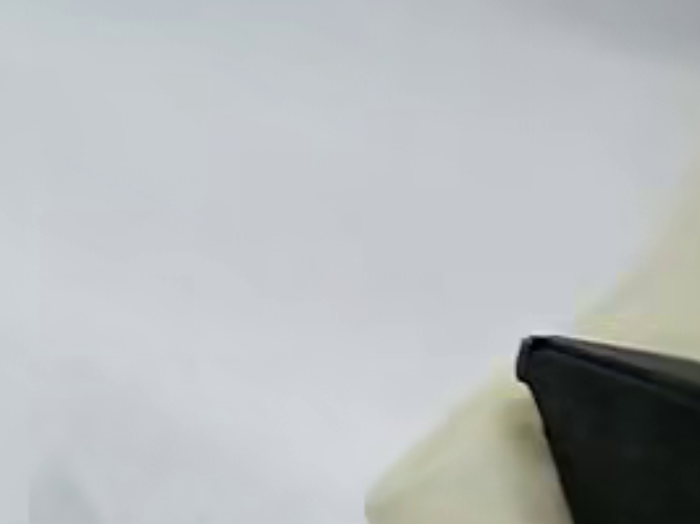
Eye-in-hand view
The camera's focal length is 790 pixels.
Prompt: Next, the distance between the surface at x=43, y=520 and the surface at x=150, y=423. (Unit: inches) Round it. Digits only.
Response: 1

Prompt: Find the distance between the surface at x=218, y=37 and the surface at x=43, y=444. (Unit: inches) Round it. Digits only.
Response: 6

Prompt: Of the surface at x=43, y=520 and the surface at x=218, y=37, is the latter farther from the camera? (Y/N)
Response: Y.

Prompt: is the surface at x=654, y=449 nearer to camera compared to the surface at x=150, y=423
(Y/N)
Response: Y.

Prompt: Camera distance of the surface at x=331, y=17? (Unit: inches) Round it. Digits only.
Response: 10

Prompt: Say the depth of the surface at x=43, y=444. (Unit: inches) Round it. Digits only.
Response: 6

